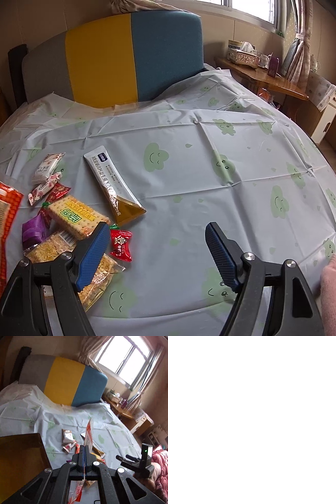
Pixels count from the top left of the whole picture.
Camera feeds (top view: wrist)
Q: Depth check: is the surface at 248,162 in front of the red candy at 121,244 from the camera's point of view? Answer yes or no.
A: No
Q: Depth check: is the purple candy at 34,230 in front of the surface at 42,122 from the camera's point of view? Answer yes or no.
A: Yes
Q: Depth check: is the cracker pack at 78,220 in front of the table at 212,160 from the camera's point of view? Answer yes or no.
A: Yes
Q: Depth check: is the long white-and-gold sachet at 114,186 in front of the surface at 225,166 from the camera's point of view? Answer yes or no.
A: Yes
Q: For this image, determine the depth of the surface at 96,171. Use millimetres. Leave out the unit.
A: 248
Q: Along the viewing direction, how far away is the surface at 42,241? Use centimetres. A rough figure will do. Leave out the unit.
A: 15
